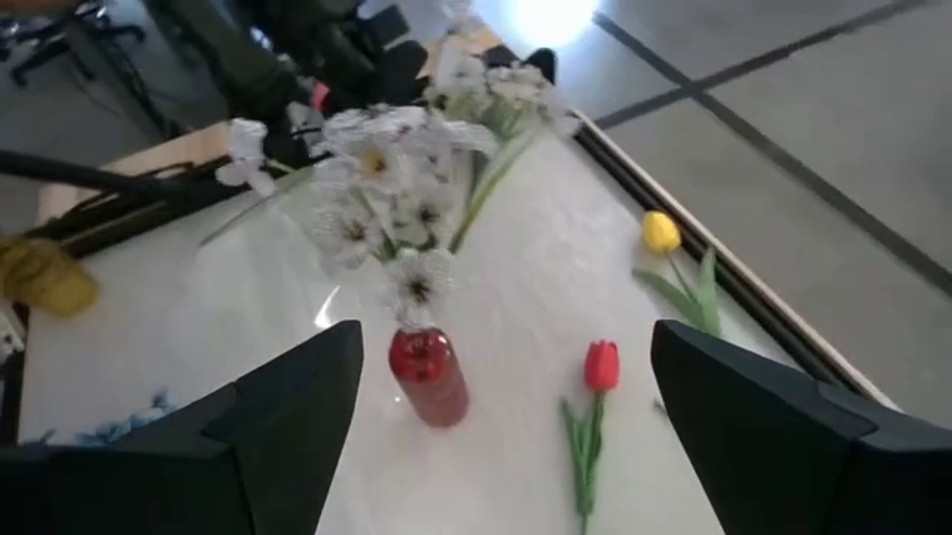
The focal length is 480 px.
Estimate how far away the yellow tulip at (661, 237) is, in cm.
54.0
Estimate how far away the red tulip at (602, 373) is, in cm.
44.2
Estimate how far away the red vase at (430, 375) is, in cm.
39.3
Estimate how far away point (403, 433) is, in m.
0.46
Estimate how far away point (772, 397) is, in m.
0.07
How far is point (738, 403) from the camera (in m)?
0.08
